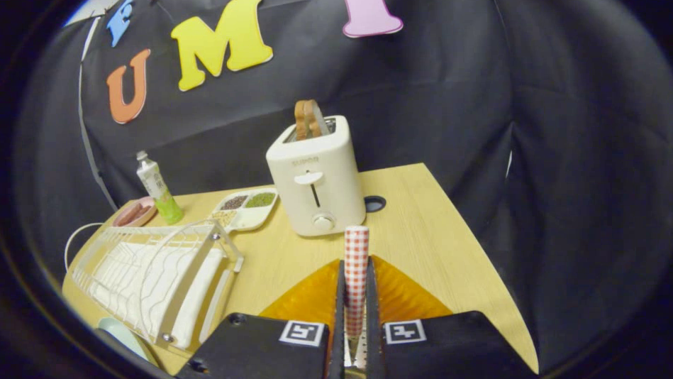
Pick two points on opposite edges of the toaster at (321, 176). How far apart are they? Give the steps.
Physical size ≈ 11.9 cm
Endpoints: (275, 186), (356, 169)
Apparent size = √((356 - 275)² + (186 - 169)²) = 83 px
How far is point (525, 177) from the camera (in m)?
0.583
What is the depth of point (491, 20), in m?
0.460
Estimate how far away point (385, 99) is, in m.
0.597
